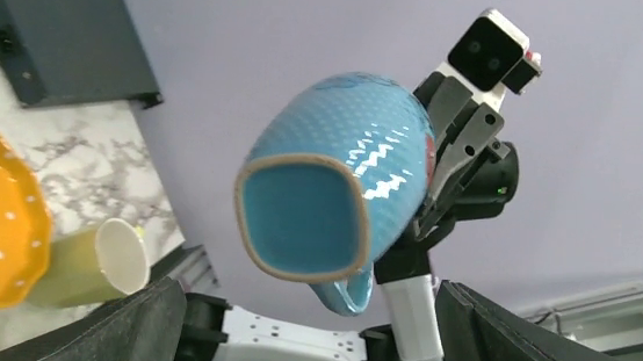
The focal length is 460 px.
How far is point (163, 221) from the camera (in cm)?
78.5
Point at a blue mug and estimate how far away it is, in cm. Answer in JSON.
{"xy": [331, 185], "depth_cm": 15.4}
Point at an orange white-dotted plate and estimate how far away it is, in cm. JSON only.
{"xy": [1, 214], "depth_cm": 41.7}
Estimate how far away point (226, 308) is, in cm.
57.0
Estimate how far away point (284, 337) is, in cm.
57.4
